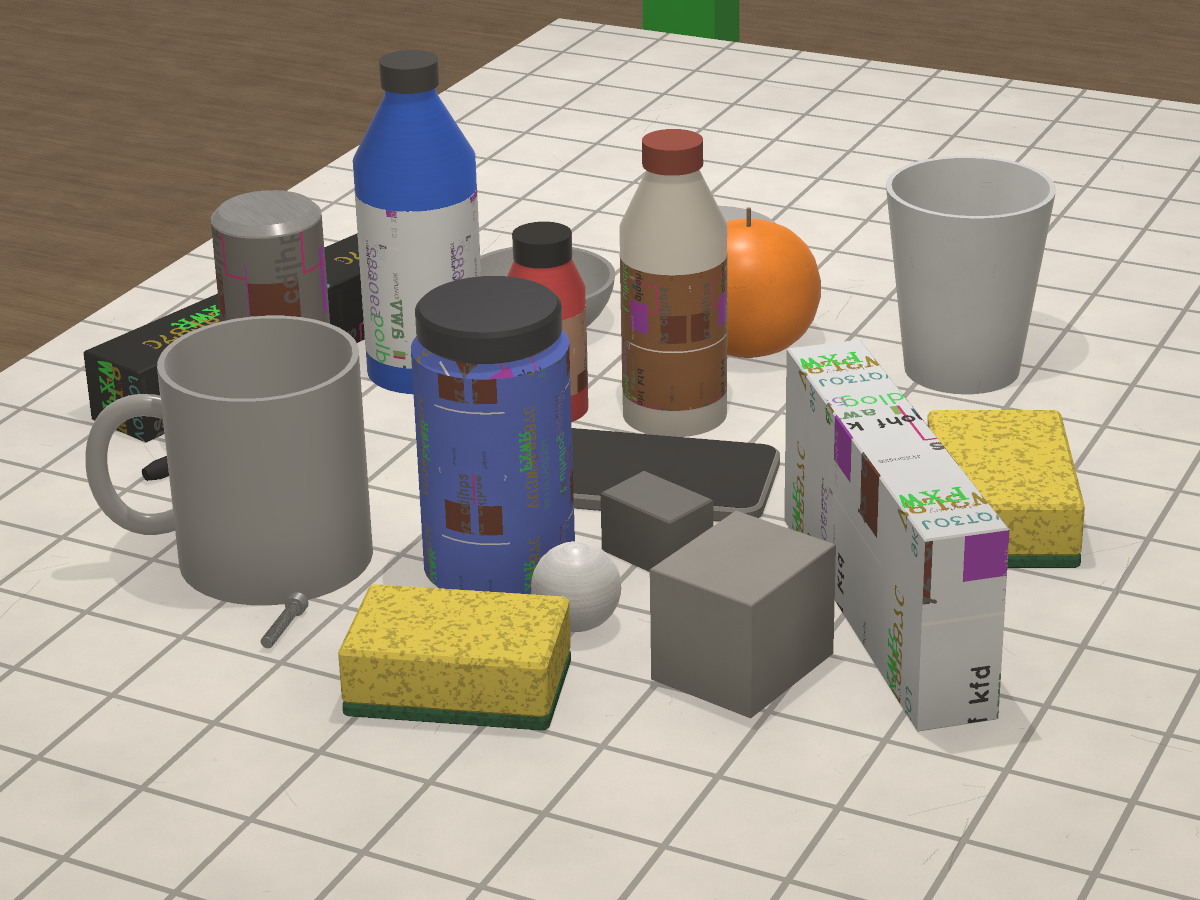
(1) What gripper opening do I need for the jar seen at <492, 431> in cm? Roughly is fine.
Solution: 7 cm.
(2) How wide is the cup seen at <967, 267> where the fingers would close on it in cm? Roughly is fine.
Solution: 7 cm.
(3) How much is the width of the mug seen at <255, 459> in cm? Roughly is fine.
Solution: 13 cm.
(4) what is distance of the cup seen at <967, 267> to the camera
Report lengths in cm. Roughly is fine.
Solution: 130 cm.
